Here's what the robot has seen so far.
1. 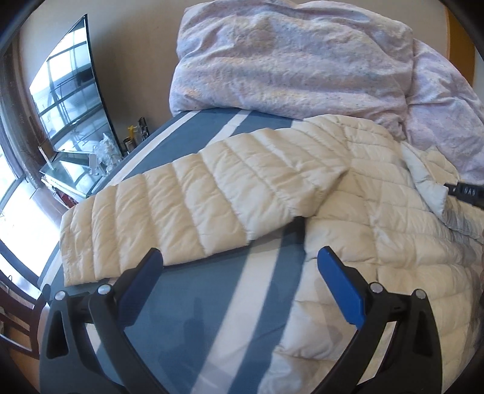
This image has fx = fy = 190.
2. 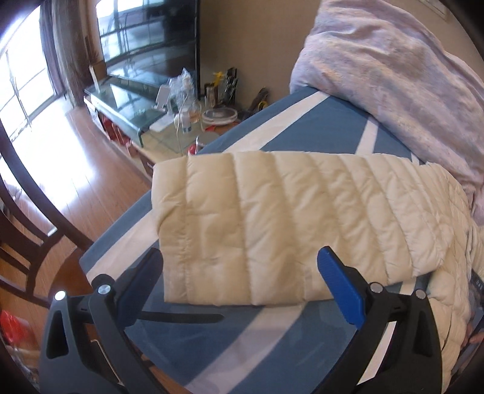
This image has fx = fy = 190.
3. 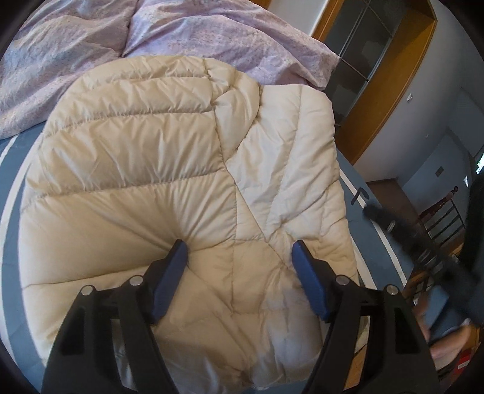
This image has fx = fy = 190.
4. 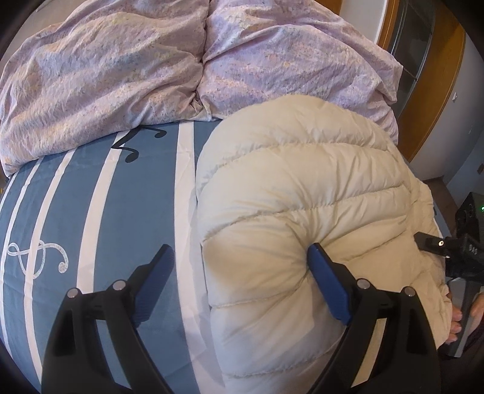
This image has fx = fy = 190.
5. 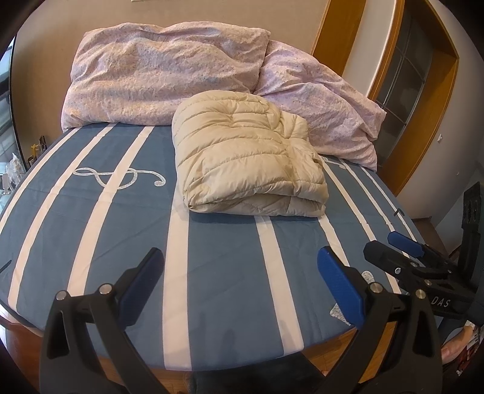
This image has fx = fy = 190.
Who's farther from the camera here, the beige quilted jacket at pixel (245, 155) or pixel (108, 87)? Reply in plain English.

Depth comparison of the beige quilted jacket at pixel (245, 155) and pixel (108, 87): the farther is pixel (108, 87).

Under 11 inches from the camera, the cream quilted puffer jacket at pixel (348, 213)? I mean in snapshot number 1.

Yes.

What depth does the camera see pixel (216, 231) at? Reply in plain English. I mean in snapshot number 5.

Pixel (216, 231) lies at roughly 10.4 inches from the camera.

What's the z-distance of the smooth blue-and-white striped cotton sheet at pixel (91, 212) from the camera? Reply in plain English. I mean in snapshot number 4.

The smooth blue-and-white striped cotton sheet at pixel (91, 212) has a depth from the camera of 7.5 inches.

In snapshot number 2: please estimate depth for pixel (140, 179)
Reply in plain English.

The depth of pixel (140, 179) is 42.8 inches.

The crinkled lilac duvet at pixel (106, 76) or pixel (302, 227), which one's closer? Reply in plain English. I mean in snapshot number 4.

Between pixel (302, 227) and the crinkled lilac duvet at pixel (106, 76), the lens is nearest to pixel (302, 227).

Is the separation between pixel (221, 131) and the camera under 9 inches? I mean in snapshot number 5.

No.

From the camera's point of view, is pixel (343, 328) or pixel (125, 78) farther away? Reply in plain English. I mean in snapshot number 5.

Of the two, pixel (125, 78) and pixel (343, 328), the farther is pixel (125, 78).

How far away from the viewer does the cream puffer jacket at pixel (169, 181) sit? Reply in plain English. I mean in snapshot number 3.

Measured from the camera, the cream puffer jacket at pixel (169, 181) is 4.2 inches away.

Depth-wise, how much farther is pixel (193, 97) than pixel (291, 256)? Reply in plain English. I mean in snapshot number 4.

Pixel (193, 97) sits deeper in the scene than pixel (291, 256), by 8.4 inches.

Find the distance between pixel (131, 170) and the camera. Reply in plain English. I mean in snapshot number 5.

The photo places pixel (131, 170) at a depth of 12.2 inches.

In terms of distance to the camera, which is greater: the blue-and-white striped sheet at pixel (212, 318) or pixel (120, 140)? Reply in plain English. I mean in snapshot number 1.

Between the blue-and-white striped sheet at pixel (212, 318) and pixel (120, 140), the greater distance from the camera belongs to pixel (120, 140).

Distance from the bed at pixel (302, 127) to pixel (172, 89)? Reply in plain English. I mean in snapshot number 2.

The distance of pixel (172, 89) from the bed at pixel (302, 127) is about 21.5 inches.

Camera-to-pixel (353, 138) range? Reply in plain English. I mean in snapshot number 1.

Pixel (353, 138) is at a depth of 11.0 inches.

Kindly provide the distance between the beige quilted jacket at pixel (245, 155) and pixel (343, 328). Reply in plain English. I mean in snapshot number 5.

Measured point to point, the beige quilted jacket at pixel (245, 155) and pixel (343, 328) are 11.5 inches apart.

